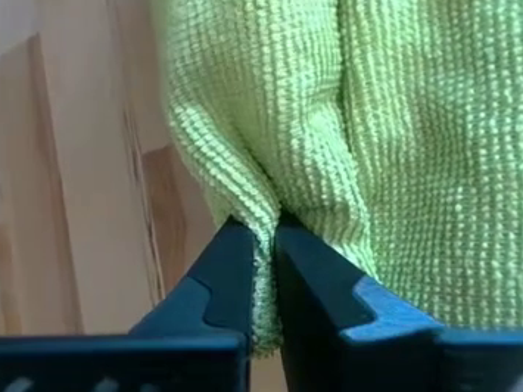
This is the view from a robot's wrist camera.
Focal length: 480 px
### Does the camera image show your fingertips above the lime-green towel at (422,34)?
No

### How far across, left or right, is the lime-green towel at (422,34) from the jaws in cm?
Right by 3.2 cm

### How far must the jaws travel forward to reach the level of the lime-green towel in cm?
Roughly 0.7 cm

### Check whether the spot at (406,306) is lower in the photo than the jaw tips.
Yes

